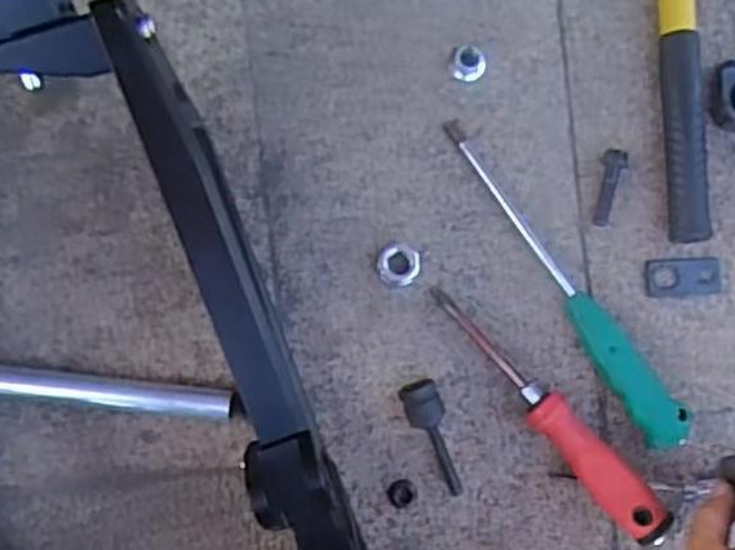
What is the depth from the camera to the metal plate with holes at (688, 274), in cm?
54.1
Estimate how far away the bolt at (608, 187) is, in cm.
53.2
